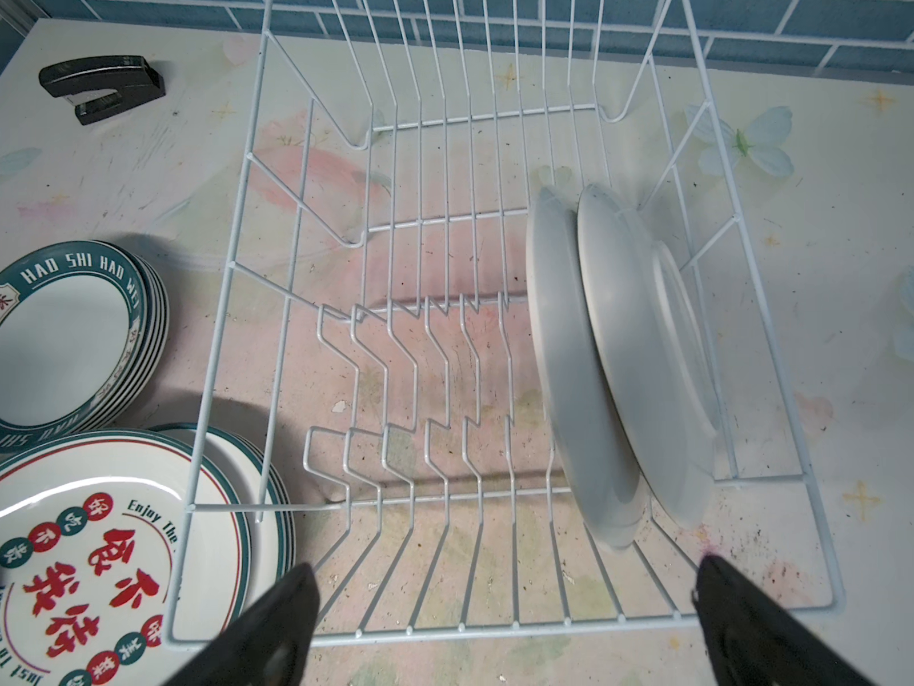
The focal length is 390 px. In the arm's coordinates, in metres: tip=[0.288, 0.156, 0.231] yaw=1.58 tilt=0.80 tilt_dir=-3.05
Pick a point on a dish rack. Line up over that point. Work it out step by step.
Dish rack: at (479, 501)
Where the gripper would land: (523, 525)
Error right in the picture ≈ -0.034 m
Error up in the picture ≈ 0.016 m
Picture right, in the arm's axes = (cos(yaw), sin(yaw)) = (cos(1.58), sin(1.58)) = (-0.009, 1.000)
Picture up, in the arm's axes = (-sin(yaw), cos(yaw)) = (-1.000, -0.009)
Move = error right · picture right + error up · picture up = -0.034 · (-0.009, 1.000) + 0.016 · (-1.000, -0.009) = (-0.016, -0.034) m
Goal = tip + move = (0.288, 0.156) + (-0.016, -0.034) = (0.272, 0.122) m
Length of the move = √((-0.016)² + (-0.034)²) = 0.038 m
Lined up already (within 0.02 m)? 0.038 ≥ 0.02, so no
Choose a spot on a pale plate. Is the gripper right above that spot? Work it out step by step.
Pale plate: at (597, 458)
Where the gripper would land: (523, 525)
Error right in the picture ≈ 0.036 m
Error up in the picture ≈ 0.033 m
Picture right, in the arm's axes = (cos(yaw), sin(yaw)) = (cos(1.58), sin(1.58)) = (-0.009, 1.000)
Picture up, in the arm's axes = (-sin(yaw), cos(yaw)) = (-1.000, -0.009)
Move = error right · picture right + error up · picture up = 0.036 · (-0.009, 1.000) + 0.033 · (-1.000, -0.009) = (-0.033, 0.036) m
Goal = tip + move = (0.288, 0.156) + (-0.033, 0.036) = (0.255, 0.192) m
Length of the move = √((-0.033)² + 0.036²) = 0.049 m
Lined up (within 0.02 m)? 0.049 ≥ 0.02, so no
